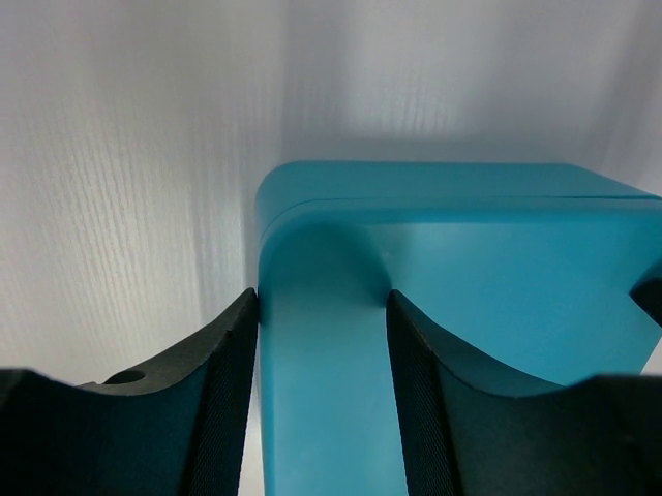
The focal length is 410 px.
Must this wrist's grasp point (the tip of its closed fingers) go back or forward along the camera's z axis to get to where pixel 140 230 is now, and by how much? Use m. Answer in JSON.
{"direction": "forward", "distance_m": 0.020}

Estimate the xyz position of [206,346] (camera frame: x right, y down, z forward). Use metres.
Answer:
(-0.028, 0.022, 0.091)

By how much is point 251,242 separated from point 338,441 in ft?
0.30

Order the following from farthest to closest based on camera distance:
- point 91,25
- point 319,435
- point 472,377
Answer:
point 319,435, point 91,25, point 472,377

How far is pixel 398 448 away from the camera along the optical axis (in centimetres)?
17.0

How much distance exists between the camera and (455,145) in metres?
0.17

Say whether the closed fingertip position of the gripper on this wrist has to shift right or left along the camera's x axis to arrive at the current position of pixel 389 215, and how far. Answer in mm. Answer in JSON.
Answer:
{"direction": "right", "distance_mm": 20}

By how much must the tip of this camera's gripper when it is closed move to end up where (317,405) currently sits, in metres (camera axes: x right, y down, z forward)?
(-0.002, 0.040, 0.002)

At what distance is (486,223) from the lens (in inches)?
5.01

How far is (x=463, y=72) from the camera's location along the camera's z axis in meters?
0.16

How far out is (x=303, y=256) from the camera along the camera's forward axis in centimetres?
12.3

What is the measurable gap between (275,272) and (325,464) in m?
0.10

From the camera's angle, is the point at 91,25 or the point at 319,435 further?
the point at 319,435

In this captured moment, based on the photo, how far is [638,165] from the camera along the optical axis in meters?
0.20

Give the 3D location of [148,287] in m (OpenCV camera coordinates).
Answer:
(-0.083, 0.017, 0.183)

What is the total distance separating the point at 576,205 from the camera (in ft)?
0.44

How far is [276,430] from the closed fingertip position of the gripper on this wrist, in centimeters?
5.4

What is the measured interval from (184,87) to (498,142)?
5.14 inches

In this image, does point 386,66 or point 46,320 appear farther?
point 46,320

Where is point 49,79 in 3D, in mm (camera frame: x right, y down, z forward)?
(-97, -59, 137)

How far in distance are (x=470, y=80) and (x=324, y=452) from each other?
0.530 feet

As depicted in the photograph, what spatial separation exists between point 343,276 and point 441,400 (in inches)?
2.34

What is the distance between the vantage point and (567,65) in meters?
0.17

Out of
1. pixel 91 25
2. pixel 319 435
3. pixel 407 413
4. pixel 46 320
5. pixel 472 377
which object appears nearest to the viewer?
pixel 472 377

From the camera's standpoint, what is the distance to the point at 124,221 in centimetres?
16.6

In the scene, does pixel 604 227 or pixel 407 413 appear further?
pixel 604 227

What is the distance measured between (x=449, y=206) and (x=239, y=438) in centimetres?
8.9
